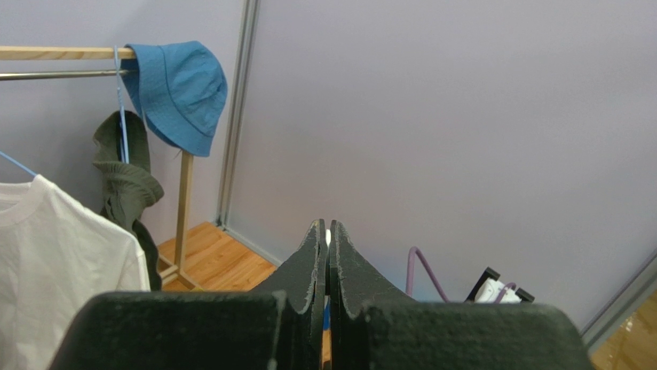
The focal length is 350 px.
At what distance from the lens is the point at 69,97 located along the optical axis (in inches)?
24.90

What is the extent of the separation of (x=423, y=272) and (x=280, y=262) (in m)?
0.460

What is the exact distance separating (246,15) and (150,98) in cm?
42.2

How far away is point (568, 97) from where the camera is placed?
62.4 cm

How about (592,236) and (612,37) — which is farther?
(592,236)

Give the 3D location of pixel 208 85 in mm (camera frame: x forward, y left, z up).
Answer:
(670, 233, 193)

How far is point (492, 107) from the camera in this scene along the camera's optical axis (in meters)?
0.692

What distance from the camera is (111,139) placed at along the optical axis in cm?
63.6

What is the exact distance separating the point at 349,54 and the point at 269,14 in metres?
0.251

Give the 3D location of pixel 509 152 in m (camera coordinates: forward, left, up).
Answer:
(0.699, -0.368, 0.066)

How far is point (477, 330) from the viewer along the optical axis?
31 millimetres

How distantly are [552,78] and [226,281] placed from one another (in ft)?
2.935

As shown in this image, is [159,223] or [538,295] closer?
[538,295]

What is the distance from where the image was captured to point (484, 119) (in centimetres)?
70.6

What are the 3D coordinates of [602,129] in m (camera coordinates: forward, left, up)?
(0.612, -0.491, 0.100)

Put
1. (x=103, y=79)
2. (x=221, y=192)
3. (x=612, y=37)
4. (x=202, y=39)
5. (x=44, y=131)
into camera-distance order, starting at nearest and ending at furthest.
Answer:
(x=612, y=37) < (x=44, y=131) < (x=103, y=79) < (x=202, y=39) < (x=221, y=192)

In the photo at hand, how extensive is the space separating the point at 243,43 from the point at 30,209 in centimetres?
66.0

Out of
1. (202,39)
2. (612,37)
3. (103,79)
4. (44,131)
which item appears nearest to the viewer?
(612,37)

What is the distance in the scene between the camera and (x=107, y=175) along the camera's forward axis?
1.734 ft

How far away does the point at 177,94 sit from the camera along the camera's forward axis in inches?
24.96

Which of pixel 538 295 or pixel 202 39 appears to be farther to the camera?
pixel 202 39

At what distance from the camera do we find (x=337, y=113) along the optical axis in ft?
2.858

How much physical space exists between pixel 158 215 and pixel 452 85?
2.709ft
